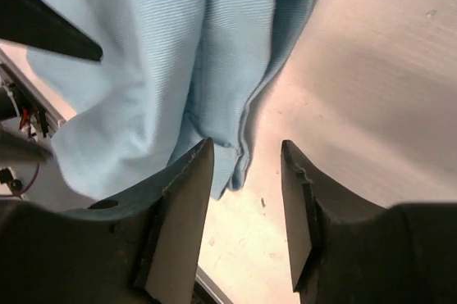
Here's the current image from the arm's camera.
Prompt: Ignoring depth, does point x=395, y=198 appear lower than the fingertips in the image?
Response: Yes.

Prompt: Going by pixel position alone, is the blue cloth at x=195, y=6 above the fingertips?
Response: Yes.

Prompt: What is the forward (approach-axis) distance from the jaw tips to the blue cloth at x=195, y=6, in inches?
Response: Approximately 2.1 in.

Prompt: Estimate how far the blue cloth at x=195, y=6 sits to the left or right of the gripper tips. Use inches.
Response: Left by 1.0 in.

